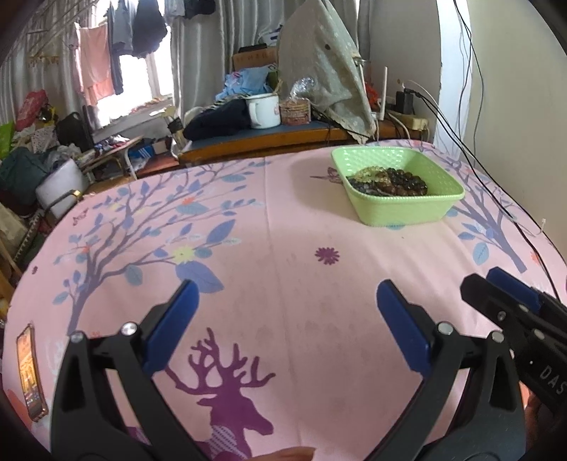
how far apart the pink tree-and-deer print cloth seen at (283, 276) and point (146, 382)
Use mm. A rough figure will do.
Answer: ~177 millimetres
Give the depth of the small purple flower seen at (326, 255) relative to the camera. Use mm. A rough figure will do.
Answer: ~231 millimetres
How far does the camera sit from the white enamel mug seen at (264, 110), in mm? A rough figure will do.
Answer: ~487 millimetres
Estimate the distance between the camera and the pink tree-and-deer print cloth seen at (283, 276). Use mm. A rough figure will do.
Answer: ~215 millimetres
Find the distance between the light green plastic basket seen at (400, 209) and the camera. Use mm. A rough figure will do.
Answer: ~228 millimetres
